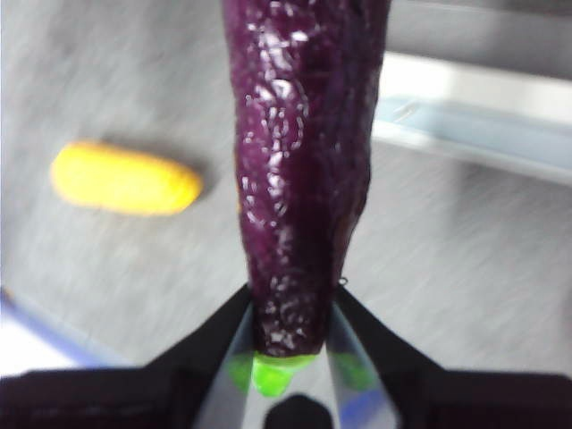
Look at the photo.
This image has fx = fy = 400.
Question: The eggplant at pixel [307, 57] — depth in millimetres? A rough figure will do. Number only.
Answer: 76

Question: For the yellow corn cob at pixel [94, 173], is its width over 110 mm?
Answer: No

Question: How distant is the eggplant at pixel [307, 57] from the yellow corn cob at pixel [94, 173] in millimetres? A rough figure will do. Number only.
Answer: 278

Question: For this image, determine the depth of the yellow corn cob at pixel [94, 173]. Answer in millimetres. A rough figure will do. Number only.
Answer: 307

